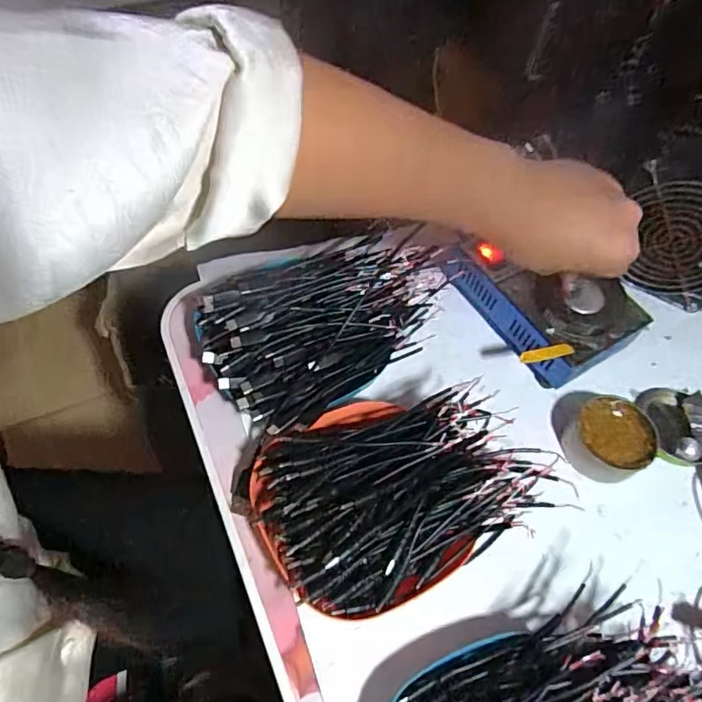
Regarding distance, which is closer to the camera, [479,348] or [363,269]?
[363,269]

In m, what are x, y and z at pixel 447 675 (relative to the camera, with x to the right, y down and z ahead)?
(0.057, 0.194, 0.310)

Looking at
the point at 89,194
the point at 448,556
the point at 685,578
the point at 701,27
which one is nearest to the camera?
the point at 89,194

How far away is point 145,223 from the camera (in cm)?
26.6

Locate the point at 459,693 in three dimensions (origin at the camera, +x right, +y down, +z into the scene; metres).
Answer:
(0.063, 0.201, 0.304)

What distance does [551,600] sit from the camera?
36.9 cm

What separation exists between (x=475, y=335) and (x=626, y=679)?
27.4 cm

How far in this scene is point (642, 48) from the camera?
2.089 ft

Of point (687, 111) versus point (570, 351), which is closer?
point (570, 351)

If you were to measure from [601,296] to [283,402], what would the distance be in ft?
0.86

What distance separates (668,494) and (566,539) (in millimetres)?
97

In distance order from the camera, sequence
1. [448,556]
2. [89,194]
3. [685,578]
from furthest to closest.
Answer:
[685,578] → [448,556] → [89,194]

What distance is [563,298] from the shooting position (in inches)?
17.77

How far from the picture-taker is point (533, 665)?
0.31 meters

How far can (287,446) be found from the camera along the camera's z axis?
36.1 cm

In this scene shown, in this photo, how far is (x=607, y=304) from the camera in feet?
1.46

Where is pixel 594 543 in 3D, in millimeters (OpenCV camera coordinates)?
(179, 143, 398)

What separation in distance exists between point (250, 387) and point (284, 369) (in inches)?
1.10

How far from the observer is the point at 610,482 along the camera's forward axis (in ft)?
1.40

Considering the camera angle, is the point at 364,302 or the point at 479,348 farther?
the point at 479,348

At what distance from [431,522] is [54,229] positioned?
26.2 centimetres

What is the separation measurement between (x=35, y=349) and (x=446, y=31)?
86.9 centimetres

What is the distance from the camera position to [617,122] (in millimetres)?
676
